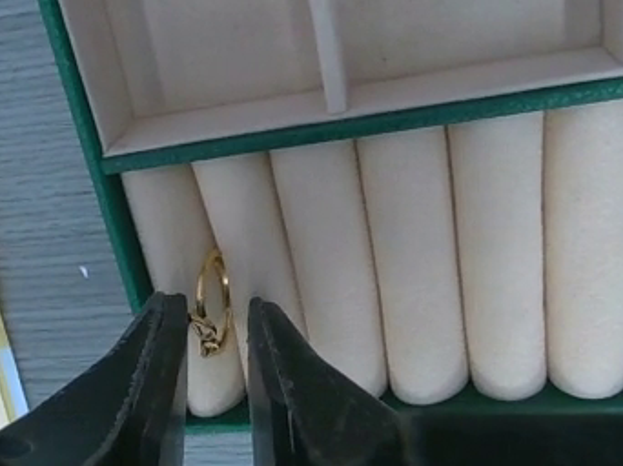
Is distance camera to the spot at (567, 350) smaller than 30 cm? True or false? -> true
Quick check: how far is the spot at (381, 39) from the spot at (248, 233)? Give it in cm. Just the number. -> 4.8
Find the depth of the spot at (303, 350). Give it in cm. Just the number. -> 11.2
